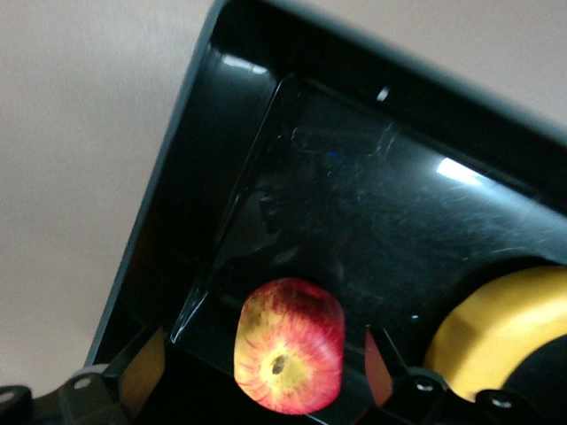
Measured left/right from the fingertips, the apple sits 12 millimeters right.
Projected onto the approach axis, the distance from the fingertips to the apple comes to 18 millimeters.
